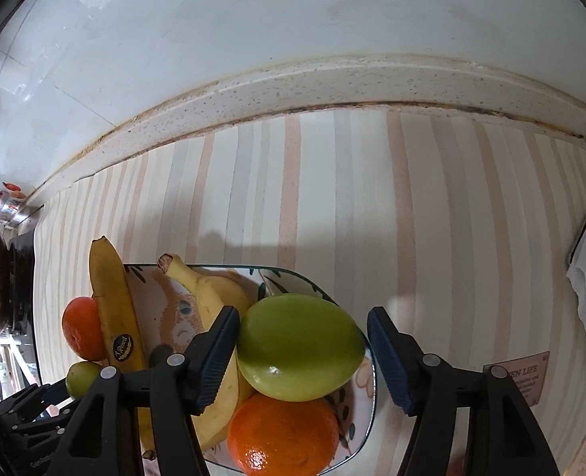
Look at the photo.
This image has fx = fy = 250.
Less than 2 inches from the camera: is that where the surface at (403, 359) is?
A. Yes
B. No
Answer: B.
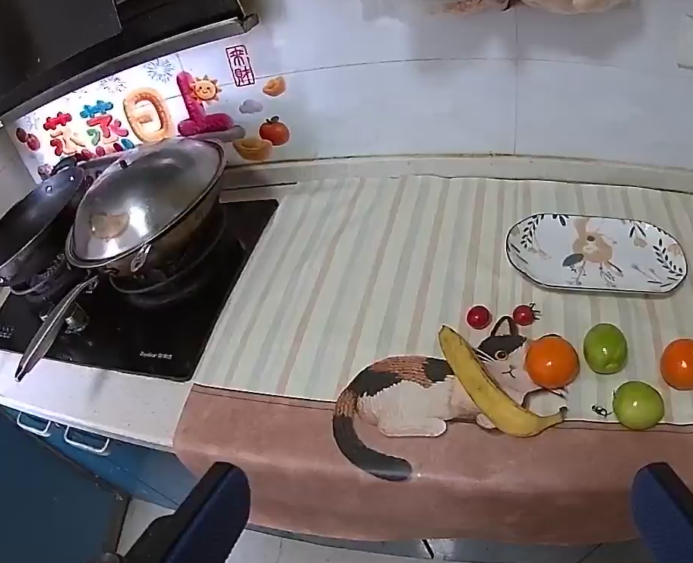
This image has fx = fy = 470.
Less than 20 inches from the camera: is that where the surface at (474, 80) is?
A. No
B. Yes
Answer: A.
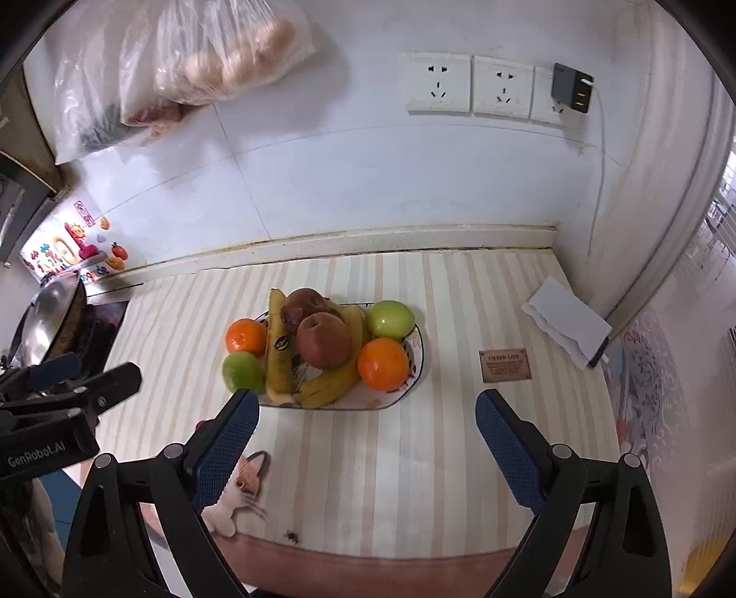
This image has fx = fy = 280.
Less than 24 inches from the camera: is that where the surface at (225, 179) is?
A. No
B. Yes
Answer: B.
